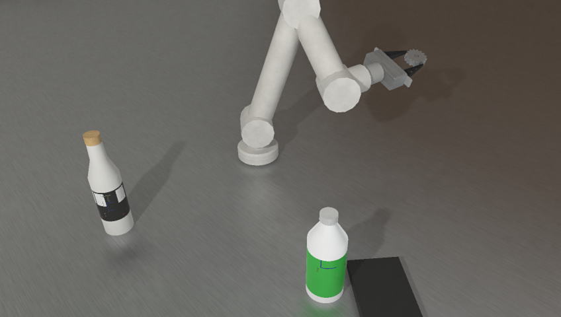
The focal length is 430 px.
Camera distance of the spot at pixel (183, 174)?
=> About 1.081 m from the camera.
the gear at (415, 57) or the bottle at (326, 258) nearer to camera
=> That's the bottle.
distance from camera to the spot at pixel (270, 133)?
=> 1.063 m.
